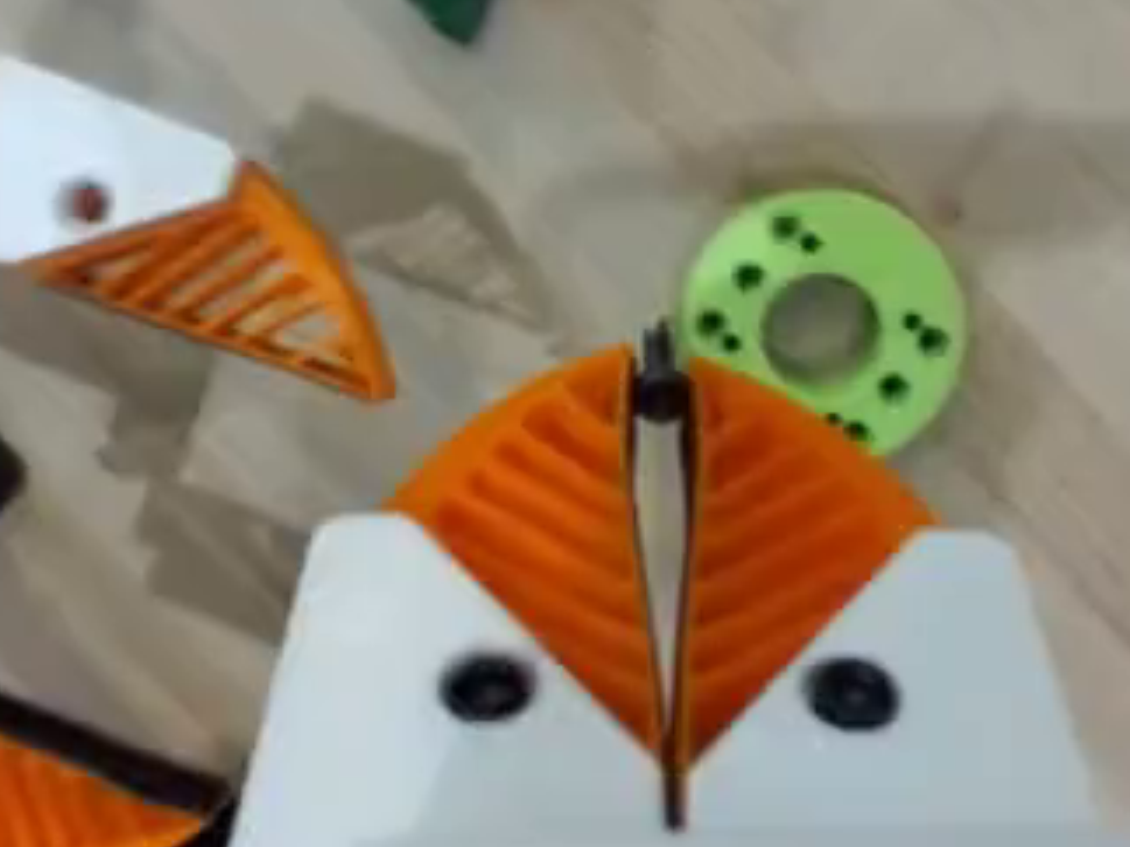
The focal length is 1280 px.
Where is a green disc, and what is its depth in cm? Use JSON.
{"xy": [823, 264], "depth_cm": 40.0}
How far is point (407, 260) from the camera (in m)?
0.429
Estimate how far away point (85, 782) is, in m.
0.275
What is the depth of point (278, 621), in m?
0.455
